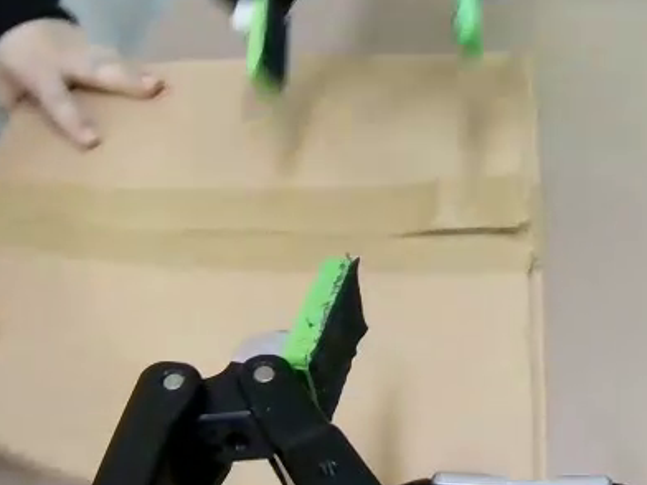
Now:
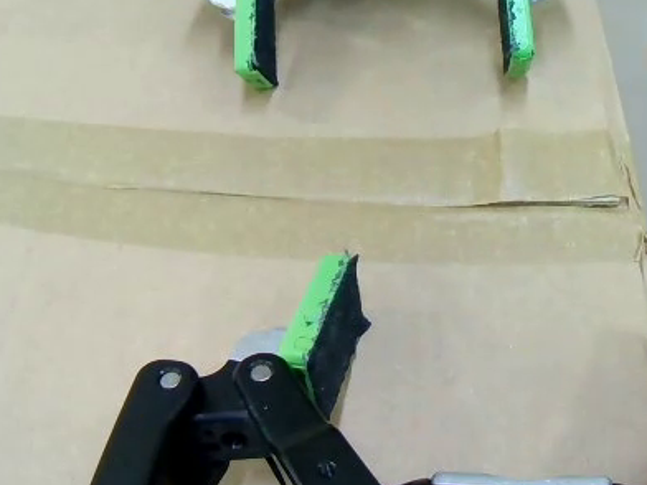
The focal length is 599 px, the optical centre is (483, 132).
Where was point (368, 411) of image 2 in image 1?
hidden
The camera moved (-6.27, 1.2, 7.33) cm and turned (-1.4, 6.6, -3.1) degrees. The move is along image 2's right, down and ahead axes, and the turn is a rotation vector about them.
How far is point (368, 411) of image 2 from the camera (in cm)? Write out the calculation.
Same point in image 1: hidden, so can't triangulate
Depth by eye ≈ 13.3 cm
